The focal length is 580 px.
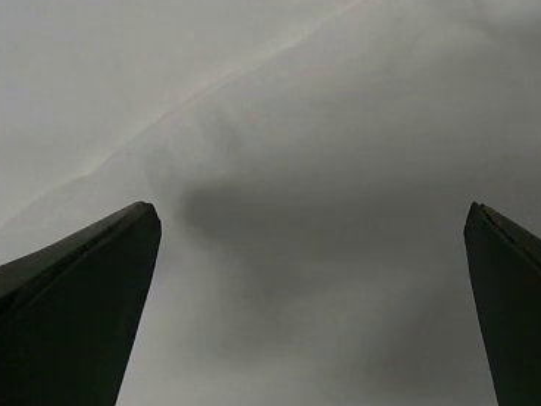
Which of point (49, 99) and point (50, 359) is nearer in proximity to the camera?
point (50, 359)

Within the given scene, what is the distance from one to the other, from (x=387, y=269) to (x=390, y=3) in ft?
0.275

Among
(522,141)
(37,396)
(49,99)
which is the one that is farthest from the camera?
(49,99)

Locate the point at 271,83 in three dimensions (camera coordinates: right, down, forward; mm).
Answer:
(0, -37, 174)

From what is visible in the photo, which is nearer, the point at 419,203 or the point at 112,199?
the point at 419,203

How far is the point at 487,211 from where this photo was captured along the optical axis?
5.33 inches

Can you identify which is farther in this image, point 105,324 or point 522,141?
point 522,141

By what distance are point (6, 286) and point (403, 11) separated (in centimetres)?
12.2

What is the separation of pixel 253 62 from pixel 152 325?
10.1 centimetres

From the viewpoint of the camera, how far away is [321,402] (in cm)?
21.0

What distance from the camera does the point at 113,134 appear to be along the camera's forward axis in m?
0.191

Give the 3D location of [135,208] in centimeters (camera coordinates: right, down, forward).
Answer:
(-3.2, 0.1, 14.4)

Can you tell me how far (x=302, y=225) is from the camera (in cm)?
18.8

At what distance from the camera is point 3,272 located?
103 mm

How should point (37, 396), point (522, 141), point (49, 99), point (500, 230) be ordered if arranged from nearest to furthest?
point (37, 396) < point (500, 230) < point (522, 141) < point (49, 99)

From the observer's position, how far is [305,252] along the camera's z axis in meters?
0.191

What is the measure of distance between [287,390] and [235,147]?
0.295 ft

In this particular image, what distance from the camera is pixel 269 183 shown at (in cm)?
18.6

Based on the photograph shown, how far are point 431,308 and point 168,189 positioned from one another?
0.311ft

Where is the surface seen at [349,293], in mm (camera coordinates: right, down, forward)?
(27, 30, 193)

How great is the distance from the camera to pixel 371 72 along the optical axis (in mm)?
167

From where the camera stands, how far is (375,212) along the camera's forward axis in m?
0.181

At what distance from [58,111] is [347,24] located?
0.322 feet
